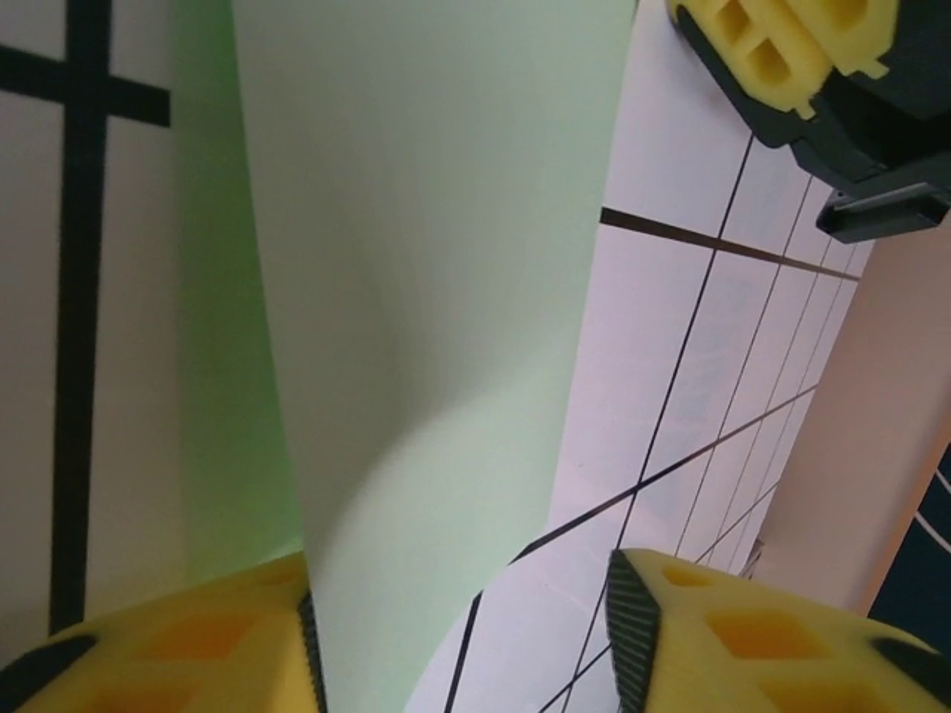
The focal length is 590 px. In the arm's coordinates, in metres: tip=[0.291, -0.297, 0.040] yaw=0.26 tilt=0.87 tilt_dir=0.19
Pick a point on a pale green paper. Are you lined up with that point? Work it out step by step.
Pale green paper: at (431, 134)
Going straight down, the gripper lands at: (338, 476)
Error right in the picture ≈ 0.033 m
Error up in the picture ≈ 0.058 m
Picture right, in the arm's axes = (cos(yaw), sin(yaw)) = (cos(0.26), sin(0.26)) = (0.966, 0.257)
Picture up, in the arm's axes = (-sin(yaw), cos(yaw)) = (-0.257, 0.966)
Move = error right × picture right + error up × picture up = 0.033 × (0.966, 0.257) + 0.058 × (-0.257, 0.966) = (0.017, 0.065) m
Target = tip + move = (0.291, -0.297) + (0.017, 0.065) = (0.308, -0.232) m
Distance to move = √(0.017² + 0.065²) = 0.067 m
Lined up (within 0.02 m)? 0.067 ≥ 0.02, so no
